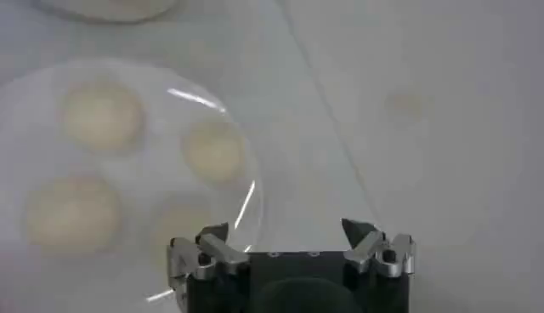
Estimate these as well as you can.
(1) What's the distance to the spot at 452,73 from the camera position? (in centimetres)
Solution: Maybe 39.6 cm.
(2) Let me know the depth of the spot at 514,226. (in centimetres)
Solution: Roughly 39.5 cm.
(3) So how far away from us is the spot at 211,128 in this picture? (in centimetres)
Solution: Maybe 40.9 cm.
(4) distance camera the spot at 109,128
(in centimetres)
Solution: 33.5 cm or so.
